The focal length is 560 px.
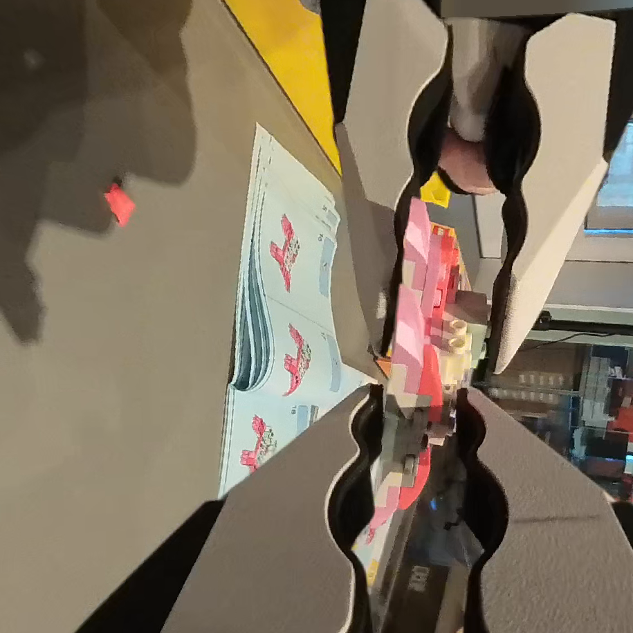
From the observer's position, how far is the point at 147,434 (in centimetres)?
37.1

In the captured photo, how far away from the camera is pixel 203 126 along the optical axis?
420 mm

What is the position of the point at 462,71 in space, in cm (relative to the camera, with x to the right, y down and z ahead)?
(5.1, -7.7, 20.1)

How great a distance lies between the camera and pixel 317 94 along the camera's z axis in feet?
1.62

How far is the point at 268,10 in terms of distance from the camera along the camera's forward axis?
0.43 m

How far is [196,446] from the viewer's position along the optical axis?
1.346 ft

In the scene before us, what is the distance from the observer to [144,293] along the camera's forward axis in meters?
0.37

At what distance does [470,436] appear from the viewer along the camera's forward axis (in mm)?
113

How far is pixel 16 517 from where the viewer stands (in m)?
0.30

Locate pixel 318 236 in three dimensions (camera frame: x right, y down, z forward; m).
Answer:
(0.008, -0.065, 0.553)

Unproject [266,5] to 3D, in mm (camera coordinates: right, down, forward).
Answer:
(-24, -190, 427)

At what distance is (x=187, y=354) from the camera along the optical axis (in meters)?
0.40
